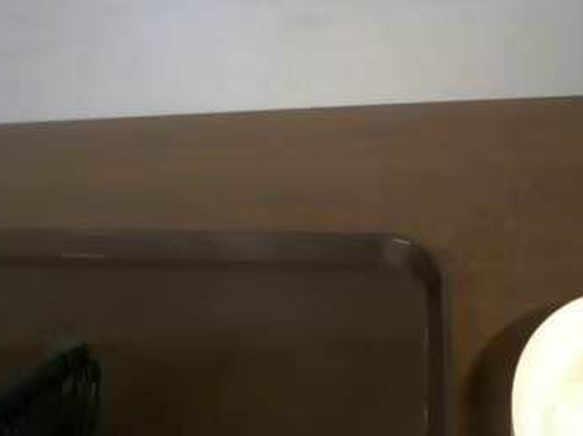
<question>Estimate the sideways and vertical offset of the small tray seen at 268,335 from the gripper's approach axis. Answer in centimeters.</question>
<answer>left by 5.8 centimeters; down by 16.6 centimeters</answer>
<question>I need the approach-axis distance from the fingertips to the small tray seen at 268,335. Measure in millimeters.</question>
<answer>198 millimeters</answer>
